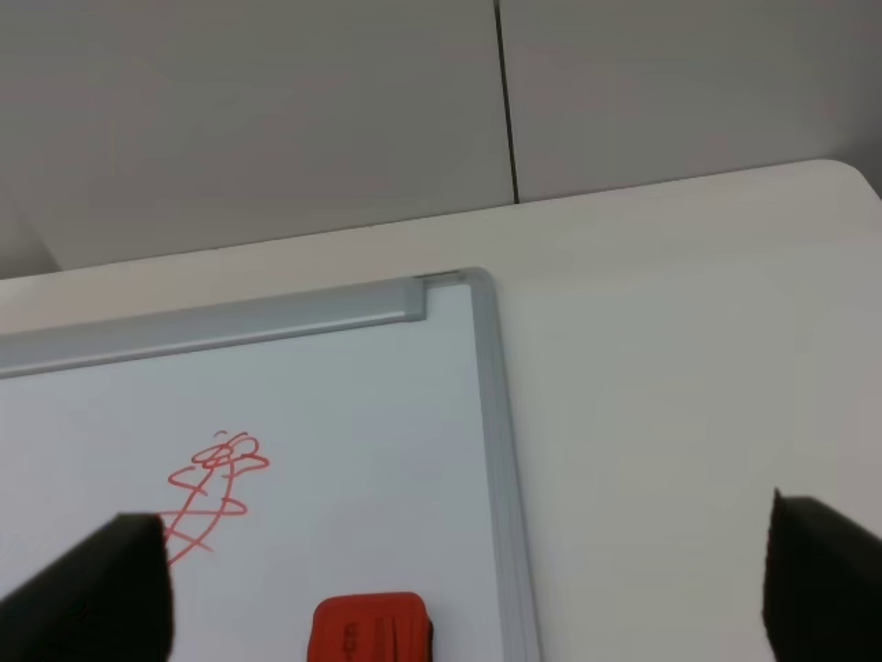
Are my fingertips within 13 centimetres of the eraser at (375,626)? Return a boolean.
False
